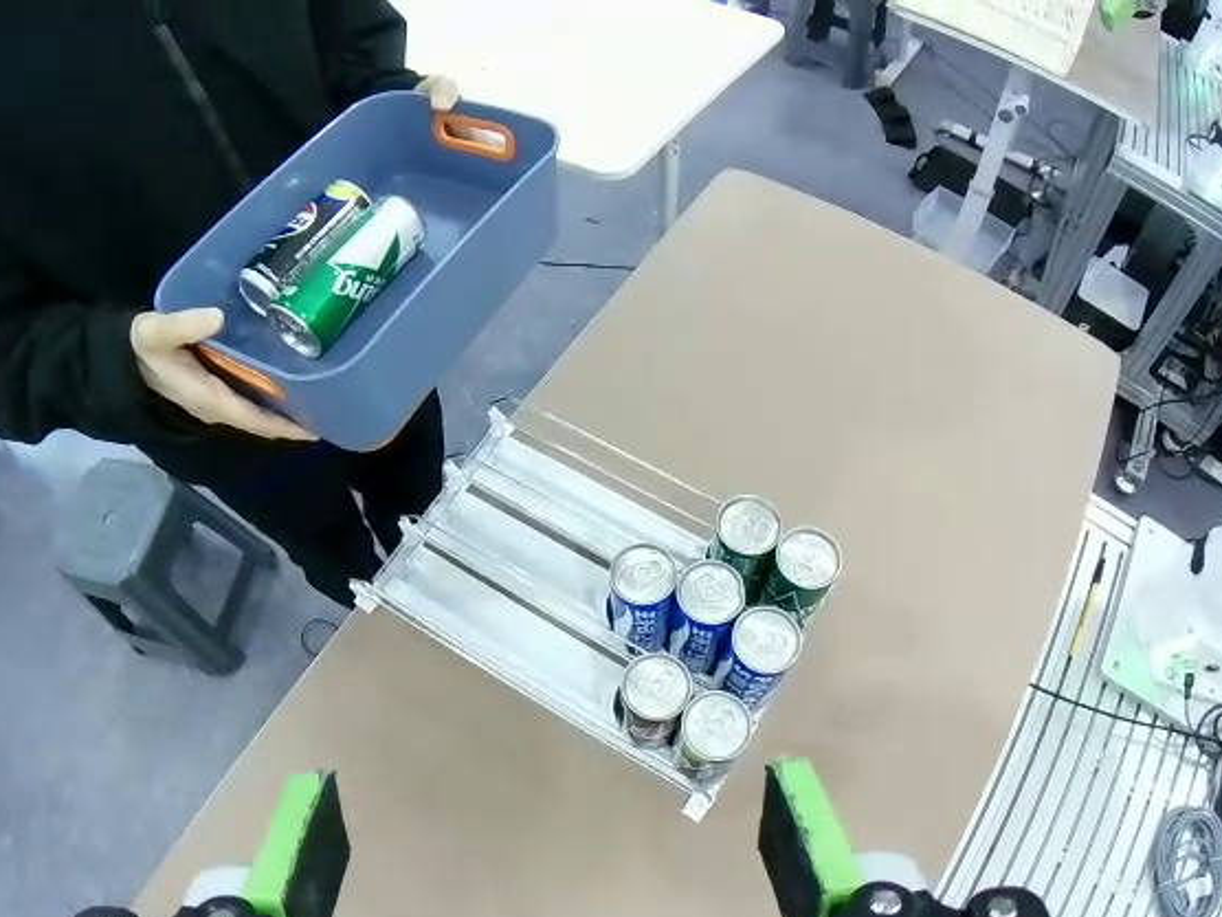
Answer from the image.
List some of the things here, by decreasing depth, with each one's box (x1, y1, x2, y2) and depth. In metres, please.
1. clear plastic container: [912, 187, 1015, 275]; 2.066 m
2. gray plastic stool: [59, 460, 277, 675]; 1.363 m
3. white table: [396, 0, 782, 229]; 1.112 m
4. silver rack: [354, 407, 723, 820]; 0.750 m
5. green soda can: [708, 495, 780, 605]; 0.599 m
6. blue soda can: [607, 543, 677, 651]; 0.583 m
7. green soda can: [760, 528, 842, 627]; 0.579 m
8. blue soda can: [670, 561, 745, 680]; 0.578 m
9. blue soda can: [721, 607, 802, 712]; 0.556 m
10. black soda can: [237, 180, 371, 314]; 0.540 m
11. green soda can: [268, 196, 426, 358]; 0.517 m

